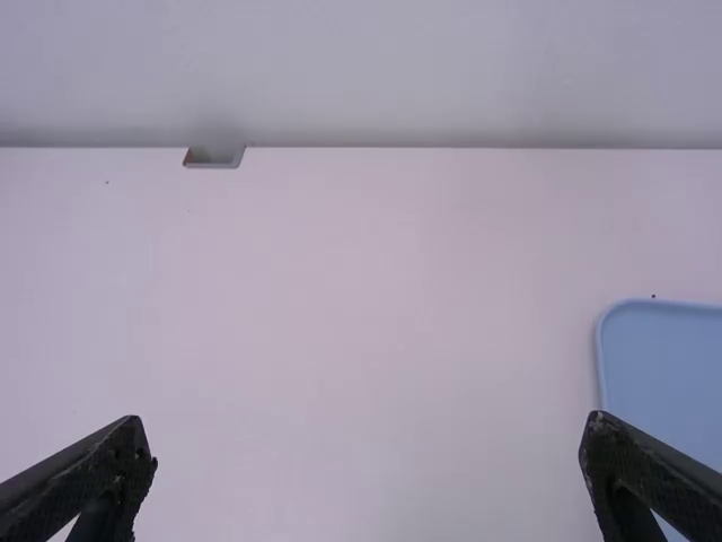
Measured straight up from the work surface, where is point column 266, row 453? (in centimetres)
0.0 cm
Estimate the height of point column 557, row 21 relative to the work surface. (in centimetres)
11.5 cm
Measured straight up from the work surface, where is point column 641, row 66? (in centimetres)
7.4 cm
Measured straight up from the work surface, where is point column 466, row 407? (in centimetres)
0.0 cm
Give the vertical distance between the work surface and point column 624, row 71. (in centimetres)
6.9 cm
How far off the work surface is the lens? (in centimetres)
32.4 cm
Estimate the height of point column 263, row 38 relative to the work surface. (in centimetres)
10.7 cm
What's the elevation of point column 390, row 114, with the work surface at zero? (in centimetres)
2.5 cm
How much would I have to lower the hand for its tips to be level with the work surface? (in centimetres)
22.5 cm
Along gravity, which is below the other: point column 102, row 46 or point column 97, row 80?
point column 97, row 80
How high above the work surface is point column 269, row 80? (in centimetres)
6.5 cm
